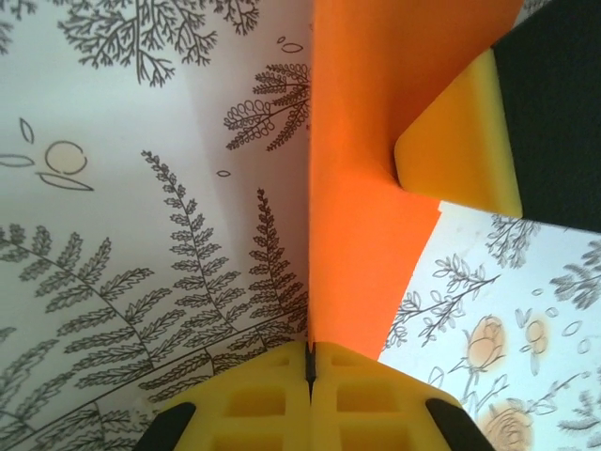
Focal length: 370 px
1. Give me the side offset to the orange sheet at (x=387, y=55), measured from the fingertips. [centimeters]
2.3 cm right
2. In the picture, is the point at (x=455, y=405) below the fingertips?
Yes
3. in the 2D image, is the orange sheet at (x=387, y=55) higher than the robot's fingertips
Yes
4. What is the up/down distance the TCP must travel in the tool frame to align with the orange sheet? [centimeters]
7.0 cm up
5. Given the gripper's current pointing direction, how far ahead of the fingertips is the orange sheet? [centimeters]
Around 5.1 cm
